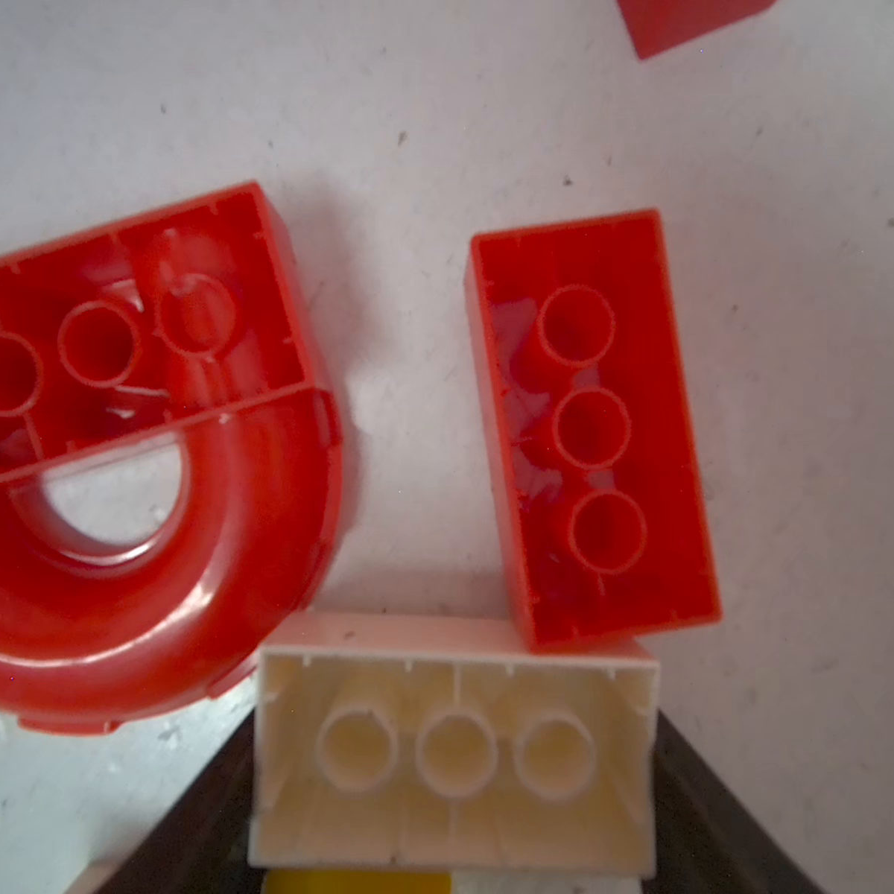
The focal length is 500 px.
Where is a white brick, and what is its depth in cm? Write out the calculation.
Position in the image: (450, 696)
Opposite edges: (255, 739), (652, 750)
Span in the image = √((652 - 255)² + (750 - 739)²) = 397 px
Real span ≈ 6.2 cm
Distance = focal length · real span / span in the image = 500 · 6.2 / 397 = 7.8 cm
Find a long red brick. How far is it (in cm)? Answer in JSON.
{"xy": [594, 432], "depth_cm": 8.8}
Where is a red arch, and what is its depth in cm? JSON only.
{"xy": [89, 619], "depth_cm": 8.9}
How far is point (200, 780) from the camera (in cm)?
7.3
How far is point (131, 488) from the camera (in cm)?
10.3
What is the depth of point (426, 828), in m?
0.074
